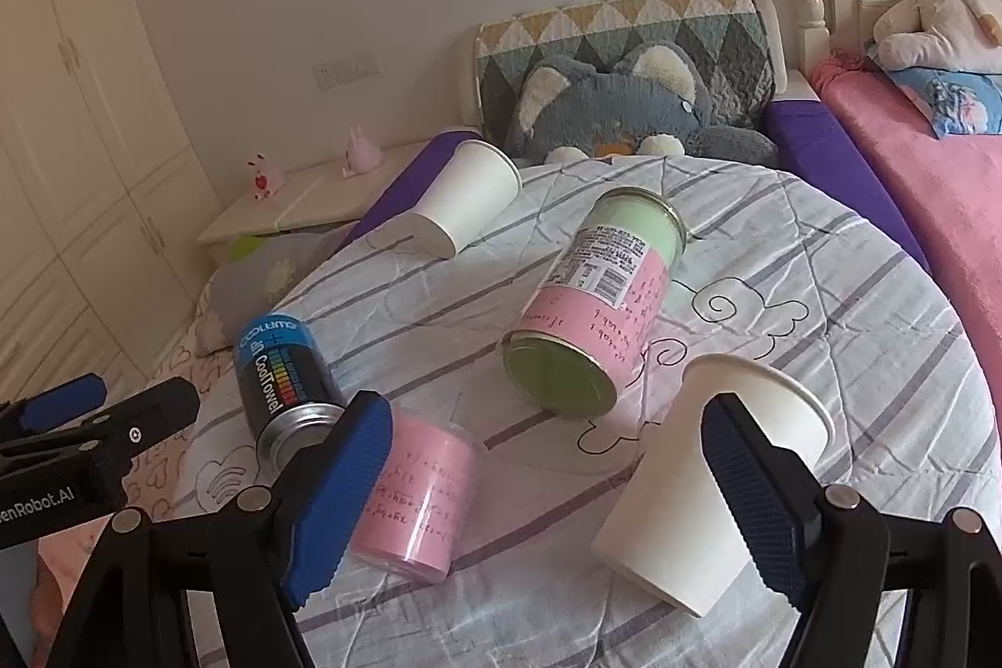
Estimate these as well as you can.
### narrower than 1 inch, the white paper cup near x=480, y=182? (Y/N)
N

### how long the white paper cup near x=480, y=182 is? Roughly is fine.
4 inches

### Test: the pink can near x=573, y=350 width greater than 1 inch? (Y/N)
Y

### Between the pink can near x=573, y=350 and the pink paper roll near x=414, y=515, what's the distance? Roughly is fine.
4 inches

